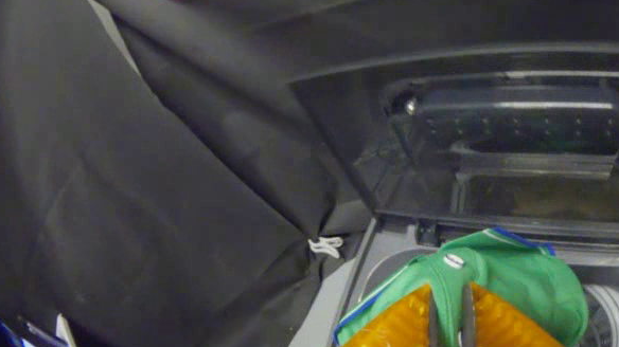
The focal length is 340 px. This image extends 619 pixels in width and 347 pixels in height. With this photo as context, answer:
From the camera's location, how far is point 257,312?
1285 mm

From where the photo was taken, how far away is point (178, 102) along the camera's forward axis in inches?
34.82

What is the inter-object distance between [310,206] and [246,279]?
403 millimetres

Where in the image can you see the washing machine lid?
(531, 160)

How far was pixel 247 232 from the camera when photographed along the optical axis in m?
1.119

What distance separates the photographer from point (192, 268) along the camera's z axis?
3.491 feet

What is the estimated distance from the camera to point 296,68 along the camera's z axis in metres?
0.685

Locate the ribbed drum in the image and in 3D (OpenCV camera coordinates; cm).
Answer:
(616, 324), at (25.3, 17.4, 18.6)

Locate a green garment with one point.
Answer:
(526,276)

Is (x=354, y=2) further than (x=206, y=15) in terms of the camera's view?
No

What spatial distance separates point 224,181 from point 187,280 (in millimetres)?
431

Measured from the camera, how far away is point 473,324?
96 millimetres

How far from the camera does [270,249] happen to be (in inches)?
47.06

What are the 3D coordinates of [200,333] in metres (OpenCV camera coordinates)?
(-0.511, 0.691, 1.151)

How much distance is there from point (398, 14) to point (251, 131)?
590 millimetres

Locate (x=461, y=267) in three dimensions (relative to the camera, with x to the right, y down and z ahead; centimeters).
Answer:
(6.6, 5.1, 14.1)

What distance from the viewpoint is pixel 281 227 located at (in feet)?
3.876

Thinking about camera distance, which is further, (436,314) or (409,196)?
(409,196)

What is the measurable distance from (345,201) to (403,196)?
2.788 ft

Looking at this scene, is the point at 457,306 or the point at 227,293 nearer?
the point at 457,306
